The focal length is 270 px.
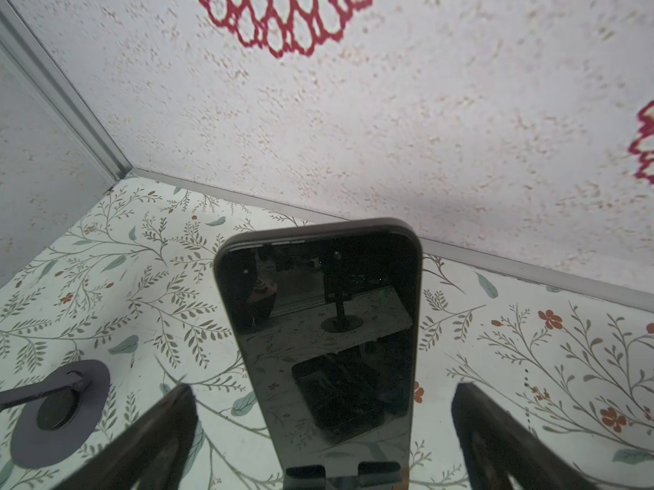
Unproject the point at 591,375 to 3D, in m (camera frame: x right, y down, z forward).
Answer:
(0.219, 0.101, 0.228)

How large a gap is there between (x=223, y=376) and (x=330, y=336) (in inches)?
7.84

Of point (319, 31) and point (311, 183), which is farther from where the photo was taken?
point (311, 183)

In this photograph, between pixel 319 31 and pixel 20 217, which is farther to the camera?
pixel 20 217

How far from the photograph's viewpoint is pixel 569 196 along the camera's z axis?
251mm

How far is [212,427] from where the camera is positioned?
236 mm

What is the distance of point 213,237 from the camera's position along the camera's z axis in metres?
0.360

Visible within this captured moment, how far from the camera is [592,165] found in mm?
226

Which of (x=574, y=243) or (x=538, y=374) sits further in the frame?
(x=574, y=243)

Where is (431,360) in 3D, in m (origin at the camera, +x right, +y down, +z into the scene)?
(0.094, 0.098, 0.248)

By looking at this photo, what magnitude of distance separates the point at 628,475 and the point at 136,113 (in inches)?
24.32

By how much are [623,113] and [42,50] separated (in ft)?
2.093

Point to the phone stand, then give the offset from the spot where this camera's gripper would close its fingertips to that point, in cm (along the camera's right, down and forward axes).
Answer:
(339, 473), offset (0.8, 7.3, 6.4)

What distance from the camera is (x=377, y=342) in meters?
0.109

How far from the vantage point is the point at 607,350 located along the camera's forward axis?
237 millimetres

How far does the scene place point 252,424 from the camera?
0.768 feet

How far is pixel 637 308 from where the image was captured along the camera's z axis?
25.4 centimetres

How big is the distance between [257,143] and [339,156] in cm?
11.0
